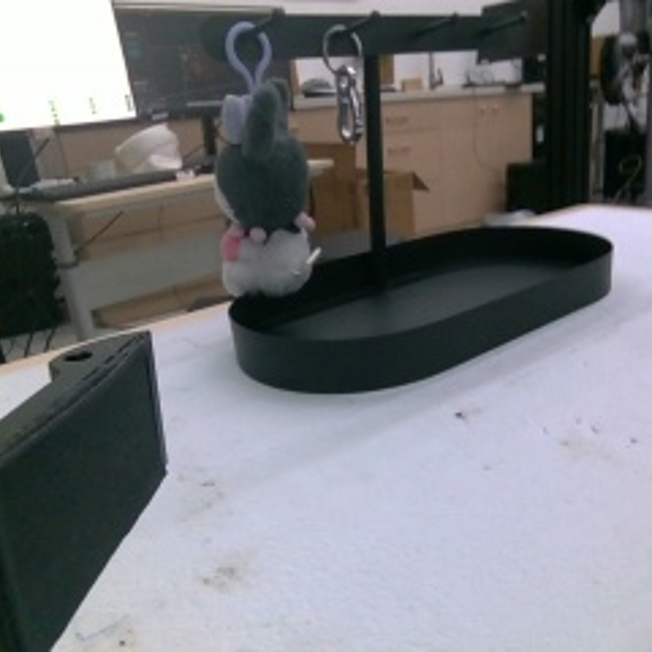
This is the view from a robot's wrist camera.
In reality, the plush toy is 0.054 m wide.
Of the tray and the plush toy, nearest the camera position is the plush toy.
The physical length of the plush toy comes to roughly 0.120 m.
